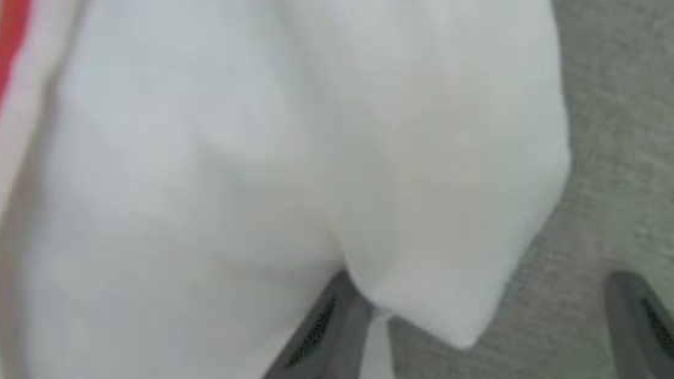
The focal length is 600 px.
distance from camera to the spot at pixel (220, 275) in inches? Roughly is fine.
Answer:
about 4 inches
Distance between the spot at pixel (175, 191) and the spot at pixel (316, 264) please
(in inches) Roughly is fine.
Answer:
about 1 inch
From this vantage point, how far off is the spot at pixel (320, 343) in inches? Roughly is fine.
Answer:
about 4 inches
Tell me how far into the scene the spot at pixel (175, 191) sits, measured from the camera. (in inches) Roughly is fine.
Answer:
about 4 inches
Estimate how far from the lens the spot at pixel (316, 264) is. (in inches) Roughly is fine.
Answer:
about 4 inches
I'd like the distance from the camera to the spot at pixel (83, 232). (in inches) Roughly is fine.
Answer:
about 4 inches
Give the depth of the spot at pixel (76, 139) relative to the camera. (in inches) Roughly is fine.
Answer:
about 4 inches
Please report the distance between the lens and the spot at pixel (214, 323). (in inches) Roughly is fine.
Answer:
about 4 inches
